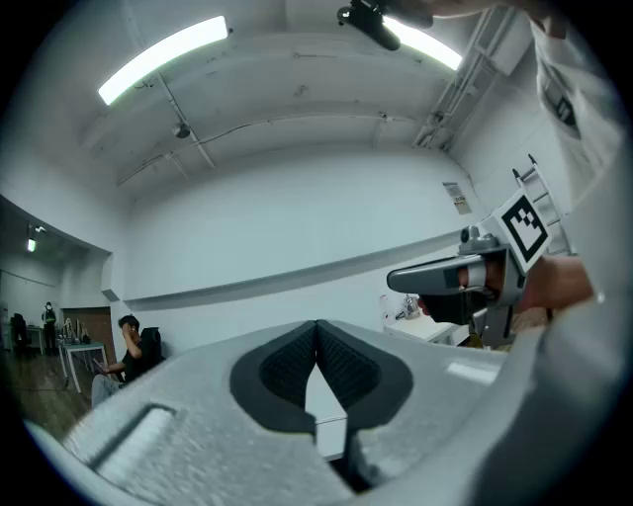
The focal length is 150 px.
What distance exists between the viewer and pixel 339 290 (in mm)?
1402

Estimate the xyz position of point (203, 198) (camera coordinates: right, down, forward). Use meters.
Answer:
(-1.356, -0.630, 1.495)

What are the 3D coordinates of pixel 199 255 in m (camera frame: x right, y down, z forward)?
(-1.195, 0.054, 1.304)

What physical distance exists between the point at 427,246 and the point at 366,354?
2.00 meters

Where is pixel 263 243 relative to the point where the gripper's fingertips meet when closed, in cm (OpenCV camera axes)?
(-49.8, -11.6, 124.5)

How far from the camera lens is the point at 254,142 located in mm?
1557

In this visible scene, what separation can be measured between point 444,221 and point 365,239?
1.19m

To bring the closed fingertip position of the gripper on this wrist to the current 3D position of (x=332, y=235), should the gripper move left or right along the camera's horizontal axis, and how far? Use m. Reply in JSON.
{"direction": "right", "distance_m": 0.153}

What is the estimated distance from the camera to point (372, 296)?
1384 mm

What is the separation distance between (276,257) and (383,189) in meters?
1.42

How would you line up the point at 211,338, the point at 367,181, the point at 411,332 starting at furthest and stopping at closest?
the point at 367,181, the point at 211,338, the point at 411,332

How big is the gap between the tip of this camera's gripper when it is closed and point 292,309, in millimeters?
1349

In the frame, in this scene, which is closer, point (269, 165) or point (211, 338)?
point (211, 338)

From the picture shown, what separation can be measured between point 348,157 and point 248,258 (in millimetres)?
1696

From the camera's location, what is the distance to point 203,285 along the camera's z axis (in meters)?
1.22

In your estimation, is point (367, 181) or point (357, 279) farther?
point (367, 181)

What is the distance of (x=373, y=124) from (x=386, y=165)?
0.62m

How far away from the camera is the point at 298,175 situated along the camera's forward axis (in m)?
1.60

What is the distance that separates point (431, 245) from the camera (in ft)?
5.12

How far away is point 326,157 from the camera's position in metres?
1.70

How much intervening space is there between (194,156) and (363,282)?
2559mm

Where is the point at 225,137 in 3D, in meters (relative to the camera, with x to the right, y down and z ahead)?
(-1.083, -1.346, 1.364)

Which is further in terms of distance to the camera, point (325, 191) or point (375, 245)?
point (325, 191)

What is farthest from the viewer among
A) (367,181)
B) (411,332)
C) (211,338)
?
(367,181)

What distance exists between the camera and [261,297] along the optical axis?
1.36m

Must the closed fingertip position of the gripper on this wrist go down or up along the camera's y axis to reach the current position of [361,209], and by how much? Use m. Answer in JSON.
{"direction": "up", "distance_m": 0.488}

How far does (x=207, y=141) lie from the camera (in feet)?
4.10
